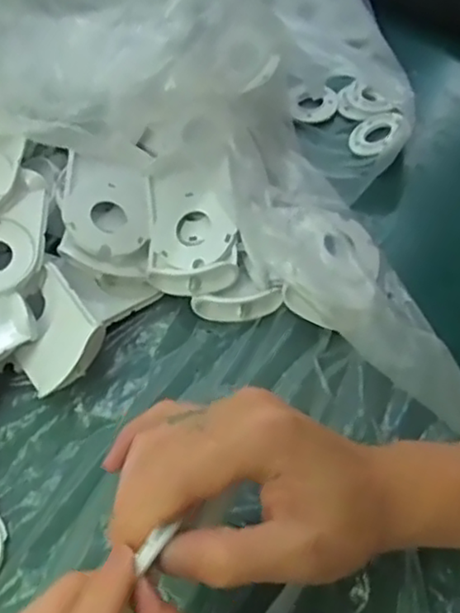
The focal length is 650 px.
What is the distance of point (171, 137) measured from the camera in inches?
17.61

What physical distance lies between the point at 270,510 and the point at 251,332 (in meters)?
0.172

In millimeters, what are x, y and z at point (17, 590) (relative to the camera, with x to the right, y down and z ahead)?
(-107, 143, 339)

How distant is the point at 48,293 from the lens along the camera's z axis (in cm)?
40.2

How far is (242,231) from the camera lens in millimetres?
396

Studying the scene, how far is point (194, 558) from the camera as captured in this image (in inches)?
9.36

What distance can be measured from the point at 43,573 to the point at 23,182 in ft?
0.744

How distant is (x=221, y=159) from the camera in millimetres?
410

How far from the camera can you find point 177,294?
417 mm

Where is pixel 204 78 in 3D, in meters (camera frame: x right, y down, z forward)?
(-0.016, -0.145, 0.414)

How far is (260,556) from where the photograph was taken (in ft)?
0.783

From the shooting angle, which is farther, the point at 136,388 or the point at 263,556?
the point at 136,388

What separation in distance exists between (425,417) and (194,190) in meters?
0.198

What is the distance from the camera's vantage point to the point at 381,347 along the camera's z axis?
37.7 cm

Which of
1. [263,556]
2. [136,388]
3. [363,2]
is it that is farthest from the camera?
[363,2]

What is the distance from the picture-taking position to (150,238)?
1.387 feet

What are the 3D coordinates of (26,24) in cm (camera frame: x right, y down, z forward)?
(-13.9, -19.4, 45.0)

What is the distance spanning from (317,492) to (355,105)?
13.83 inches

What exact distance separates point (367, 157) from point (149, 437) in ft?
0.941

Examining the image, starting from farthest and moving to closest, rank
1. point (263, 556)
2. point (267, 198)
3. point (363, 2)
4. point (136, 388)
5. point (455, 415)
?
point (363, 2) > point (267, 198) > point (136, 388) > point (455, 415) > point (263, 556)

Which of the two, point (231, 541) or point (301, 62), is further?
point (301, 62)

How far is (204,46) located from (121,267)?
0.145 meters

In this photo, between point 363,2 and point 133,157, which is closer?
point 133,157
